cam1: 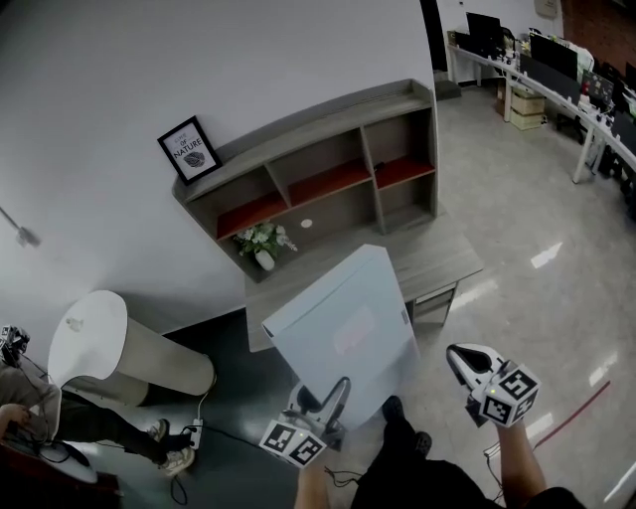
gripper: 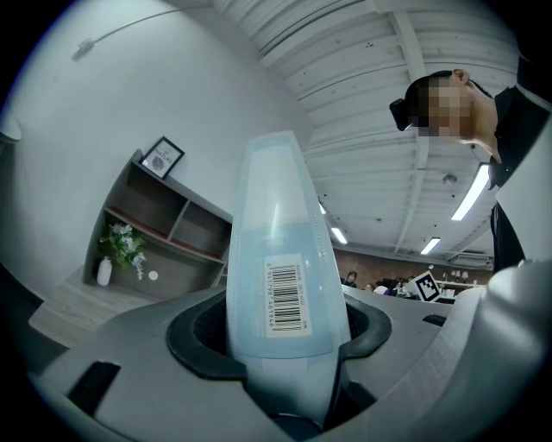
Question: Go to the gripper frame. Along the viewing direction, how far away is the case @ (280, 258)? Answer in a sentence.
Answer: The camera sees the case @ (280, 258) at a depth of 0.089 meters.

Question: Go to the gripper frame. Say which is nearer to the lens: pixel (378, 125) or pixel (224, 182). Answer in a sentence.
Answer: Pixel (378, 125) and pixel (224, 182) differ in depth, and the closer of them is pixel (224, 182).

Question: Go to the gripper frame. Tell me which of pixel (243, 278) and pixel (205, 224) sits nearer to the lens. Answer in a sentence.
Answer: Of the two, pixel (243, 278) and pixel (205, 224), the one nearest the camera is pixel (243, 278).

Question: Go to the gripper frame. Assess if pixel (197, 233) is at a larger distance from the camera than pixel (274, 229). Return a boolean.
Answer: True

